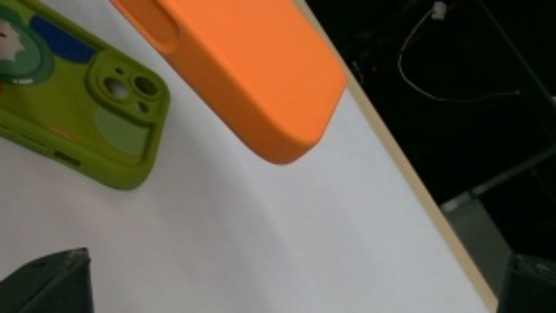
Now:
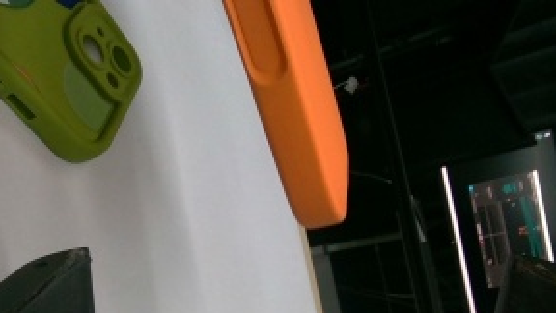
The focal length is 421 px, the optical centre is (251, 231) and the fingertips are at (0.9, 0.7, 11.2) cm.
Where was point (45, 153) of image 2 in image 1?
[102, 190]
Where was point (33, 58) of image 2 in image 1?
[65, 116]
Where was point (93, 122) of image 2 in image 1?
[133, 149]
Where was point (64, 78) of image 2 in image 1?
[96, 121]
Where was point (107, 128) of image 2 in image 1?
[147, 149]
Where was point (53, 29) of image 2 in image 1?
[76, 87]
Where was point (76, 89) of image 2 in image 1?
[110, 127]
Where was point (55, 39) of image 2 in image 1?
[79, 94]
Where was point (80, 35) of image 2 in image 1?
[100, 81]
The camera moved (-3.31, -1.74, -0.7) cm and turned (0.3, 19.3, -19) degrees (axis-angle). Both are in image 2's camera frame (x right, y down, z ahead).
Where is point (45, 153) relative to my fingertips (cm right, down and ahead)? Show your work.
Same point in image 1: (102, 190)
Lens distortion: small
With the camera's turn undone = (102, 190) rotated by (-0.3, -19.3, 19) degrees = (-56, 102)
Disparity in x = -56 − 45 = -101 px
Pixels from centre = -56 − 251 = -307 px
Depth = (focal length × move right − pixels from centre × move ahead) ÷ disparity = (421 × (-3.31) − (-307) × (-0.7)) ÷ (-101) = (-1393.51 − 214.9) ÷ (-101) = -1608.41 ÷ (-101) = 15.9 cm
Right of the camera = (x − centre x) × depth ÷ focal length = (45 − 251) × 15.9 ÷ 421 = -7.8 cm
Down from the camera = (y − centre y) × depth ÷ focal length = (153 − 231) × 15.9 ÷ 421 = -2.9 cm
From the fingertips = (right, down, depth) − fingertips = (-7.8, -2.9, 15.9) − (0.9, 0.7, 11.2) = (-8.7, -3.6, 4.7) cm
Between the fingers? no
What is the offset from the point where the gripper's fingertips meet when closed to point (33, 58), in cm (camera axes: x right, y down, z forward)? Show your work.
Same point in image 1: (65, 116)
Lens distortion: small
With the camera's turn undone = (65, 116) rotated by (-0.3, -19.3, 19) degrees = (-74, -1)
Disparity in x = -74 − 33 = -107 px
Pixels from centre = -74 − 251 = -325 px
Depth = (focal length × move right − pixels from centre × move ahead) ÷ disparity = (421 × (-3.31) − (-325) × (-0.7)) ÷ (-107) = (-1393.51 − 227.5) ÷ (-107) = -1621.01 ÷ (-107) = 15.1 cm
Right of the camera = (x − centre x) × depth ÷ focal length = (33 − 251) × 15.1 ÷ 421 = -7.8 cm
Down from the camera = (y − centre y) × depth ÷ focal length = (58 − 231) × 15.1 ÷ 421 = -6.2 cm
From the fingertips = (right, down, depth) − fingertips = (-7.8, -6.2, 15.1) − (0.9, 0.7, 11.2) = (-8.7, -6.9, 3.9) cm
Between the fingers? no
